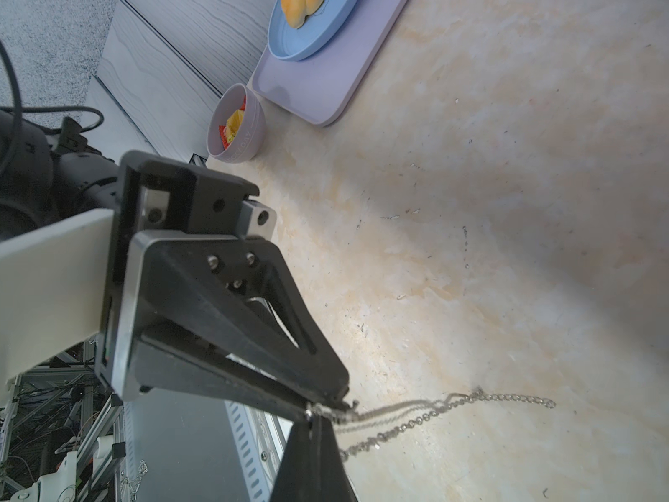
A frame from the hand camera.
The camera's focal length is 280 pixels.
1. Figure out the depth difference between the surface at 297,54 and the closer surface at 250,284
(in centimetres) Roughly is fine. Leave out the unit.
29
2. Figure out the depth difference between the surface at 584,152 and the closer surface at 30,160
(in centimetres) Roughly is fine. Leave out the unit.
11
3. Figure out the depth difference between the surface at 284,145 and the closer surface at 70,181
(in centimetres) Roughly is fine. Leave out the unit.
31
4. What is the depth value of the surface at 395,439 in centimetres? Roughly is fine. Leave out the unit.
25
5. Kindly provide the distance between the surface at 297,54 and the surface at 284,145. (in centimetres) Roughly is fine. Leave out the unit.
12
6. Distance from the surface at 70,181 to the surface at 584,152 in centimetres? Roughly is fine. Leave out the unit.
32
7. How long would a straight line from the surface at 250,284 to the surface at 30,160 be in centimetres? Roughly is fine. Leave out the unit.
11
